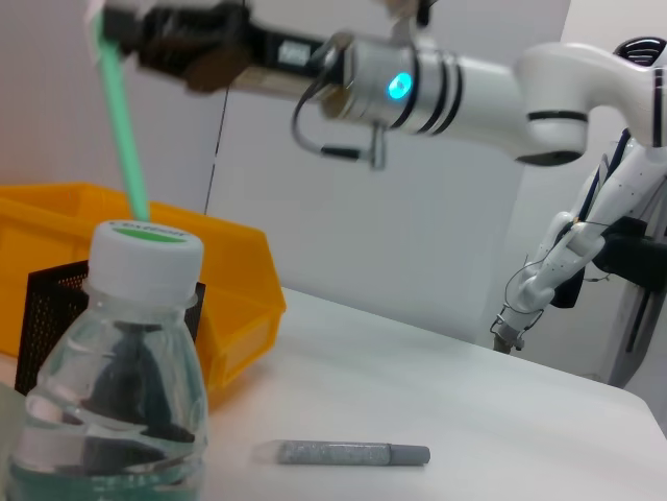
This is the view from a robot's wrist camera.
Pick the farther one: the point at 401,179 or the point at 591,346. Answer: the point at 591,346
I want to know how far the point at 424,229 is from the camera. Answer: The depth is 809 mm.
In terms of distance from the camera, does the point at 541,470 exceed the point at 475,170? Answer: no
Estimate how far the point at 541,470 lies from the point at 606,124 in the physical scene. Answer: 2049 mm or so.
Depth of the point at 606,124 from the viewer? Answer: Around 2262 mm.
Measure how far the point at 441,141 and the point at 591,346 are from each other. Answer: 1660 mm or so.
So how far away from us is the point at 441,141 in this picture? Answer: Roughly 788 mm.
